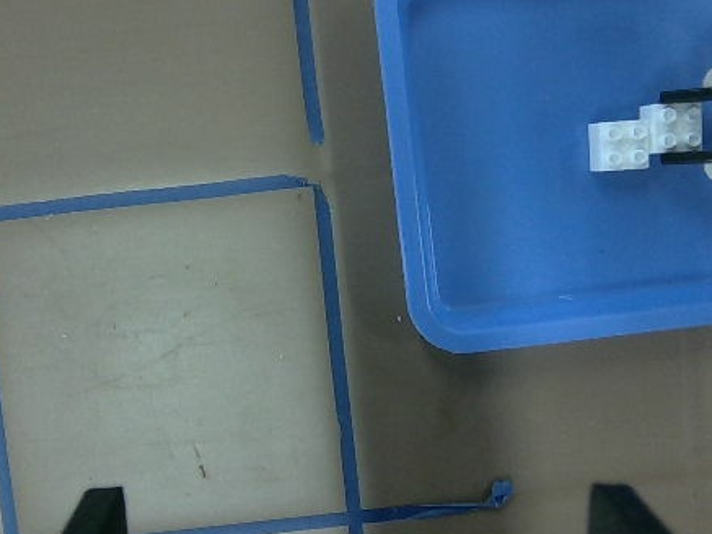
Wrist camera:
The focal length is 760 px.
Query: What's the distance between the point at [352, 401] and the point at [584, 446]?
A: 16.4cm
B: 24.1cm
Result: A
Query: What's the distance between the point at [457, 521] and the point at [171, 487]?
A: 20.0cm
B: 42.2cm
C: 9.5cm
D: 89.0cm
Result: A
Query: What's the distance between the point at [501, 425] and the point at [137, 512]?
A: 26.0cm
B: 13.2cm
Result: A
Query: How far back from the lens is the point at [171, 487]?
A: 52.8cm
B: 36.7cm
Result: A
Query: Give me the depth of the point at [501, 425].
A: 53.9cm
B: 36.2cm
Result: A
